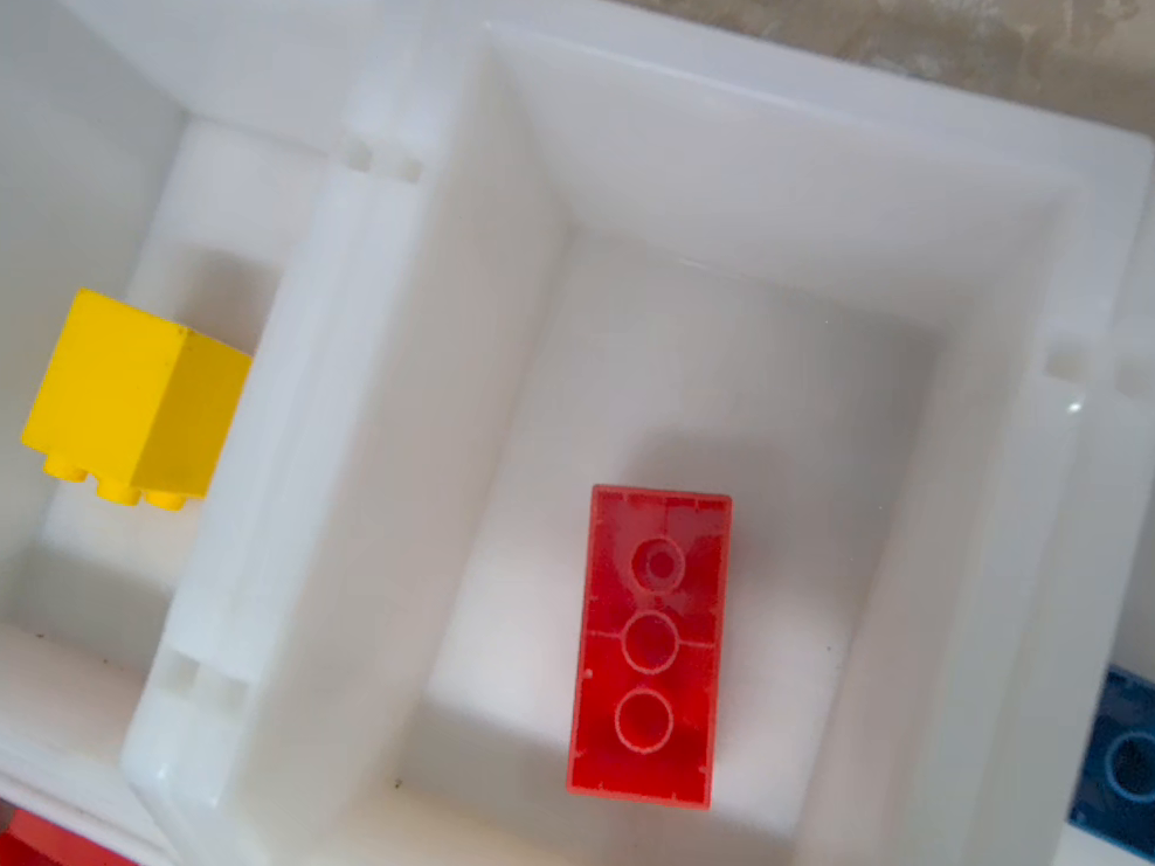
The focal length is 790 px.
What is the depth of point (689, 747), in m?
0.173
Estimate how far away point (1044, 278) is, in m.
0.125
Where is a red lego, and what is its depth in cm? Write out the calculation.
Position in the image: (642, 738)
Endpoints: (581, 640), (719, 652)
Size in the image = √((719 - 581)² + (652 - 640)²) = 139 px
Physical size ≈ 3.1 cm
Distance from the camera = focal length × physical size / size in the image = 790 × 3.1 / 139 = 17.6 cm
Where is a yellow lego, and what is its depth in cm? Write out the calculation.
Position in the image: (144, 387)
Endpoints: (101, 496), (169, 320)
Size in the image = √((169 - 101)² + (496 - 320)²) = 189 px
Physical size ≈ 4.3 cm
Distance from the camera = focal length × physical size / size in the image = 790 × 4.3 / 189 = 18.0 cm
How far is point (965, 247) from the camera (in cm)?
15.5
